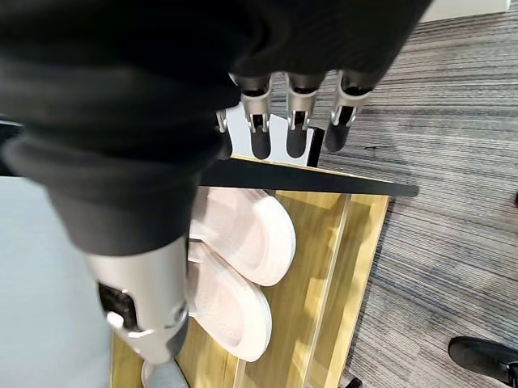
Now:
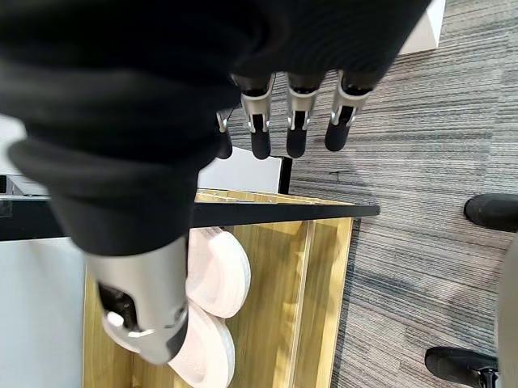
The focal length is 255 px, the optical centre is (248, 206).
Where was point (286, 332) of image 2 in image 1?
[312, 306]
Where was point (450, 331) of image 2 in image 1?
[480, 323]
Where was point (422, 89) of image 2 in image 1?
[484, 58]
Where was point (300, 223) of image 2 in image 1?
[336, 198]
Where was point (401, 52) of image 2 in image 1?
[463, 15]
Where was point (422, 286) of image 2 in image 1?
[455, 274]
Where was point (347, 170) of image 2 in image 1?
[386, 145]
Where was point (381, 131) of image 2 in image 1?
[430, 103]
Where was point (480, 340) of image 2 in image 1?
[512, 335]
